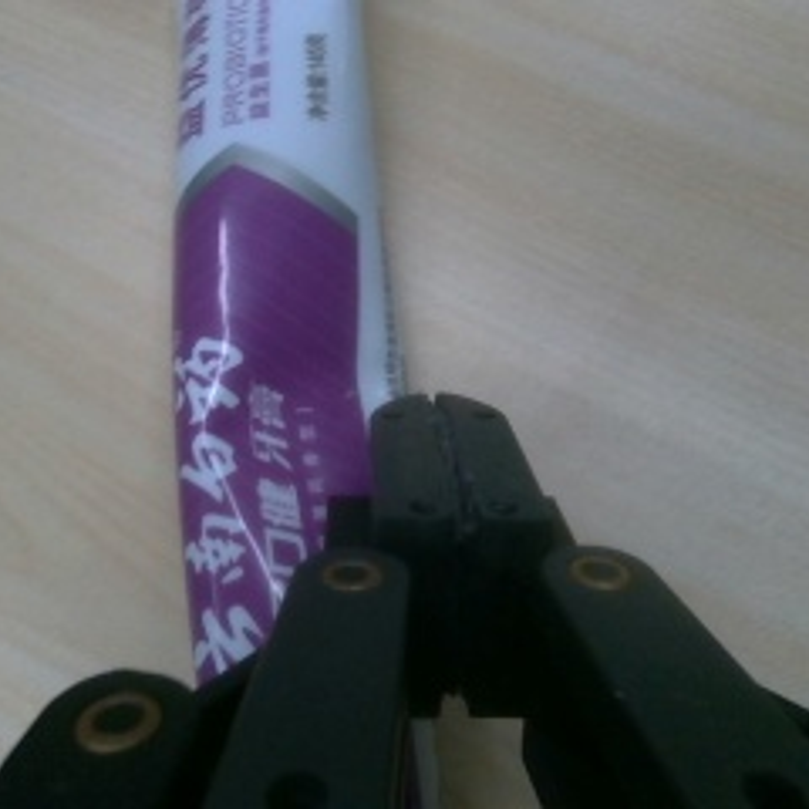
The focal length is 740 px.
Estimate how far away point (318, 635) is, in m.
0.062
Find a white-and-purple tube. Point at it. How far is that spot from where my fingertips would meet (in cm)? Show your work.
Where the fingertips would meet: at (420, 447), depth ≈ 11.2 cm
White-and-purple tube: at (288, 362), depth ≈ 11.2 cm
Ahead = object depth - fingertip depth = 11.2 - 11.2 = 0.0 cm
Right of the fingertips ≈ -2.0 cm
Down from the fingertips ≈ -1.3 cm
Distance = √(ahead² + right² + down²) = √(0.0² + (-2.0)² + (-1.3)²) = 2.4 cm
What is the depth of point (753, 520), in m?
0.122
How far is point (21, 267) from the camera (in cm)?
15.0
